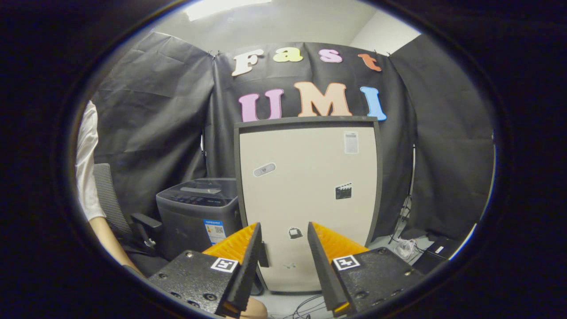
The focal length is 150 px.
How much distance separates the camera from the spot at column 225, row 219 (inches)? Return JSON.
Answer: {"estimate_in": 13.0}
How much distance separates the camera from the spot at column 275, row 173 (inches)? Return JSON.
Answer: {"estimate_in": 12.2}
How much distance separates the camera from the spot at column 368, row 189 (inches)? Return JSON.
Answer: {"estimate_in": 11.5}
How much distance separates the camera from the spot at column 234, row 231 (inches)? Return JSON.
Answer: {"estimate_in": 13.7}
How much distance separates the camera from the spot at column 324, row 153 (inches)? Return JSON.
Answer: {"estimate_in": 11.7}
